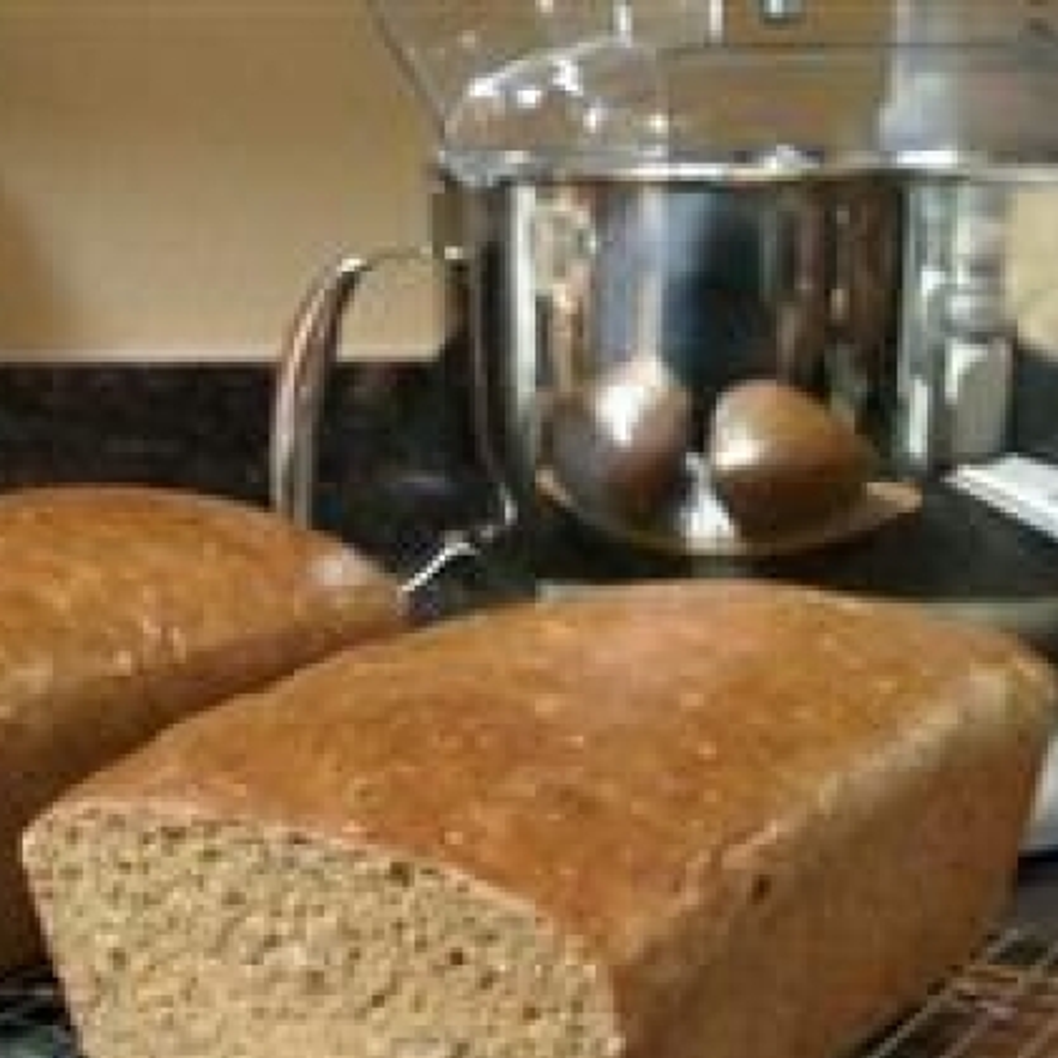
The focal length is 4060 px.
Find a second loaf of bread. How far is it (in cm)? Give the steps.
Pixel: (539, 893)
Opposite edges: (79, 1021), (1036, 765)
Size in pixels = √((1036 − 79)² + (1021 − 765)²) = 991 px
True size ≈ 17.9 cm
Distance = focal length × true size / size in pixels = 4060 × 17.9 / 991 = 73.3 cm
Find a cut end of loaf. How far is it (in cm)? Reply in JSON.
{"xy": [338, 1021], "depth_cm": 72.3}
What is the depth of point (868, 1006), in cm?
78.1
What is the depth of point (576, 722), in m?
0.740
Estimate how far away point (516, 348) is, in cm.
90.9
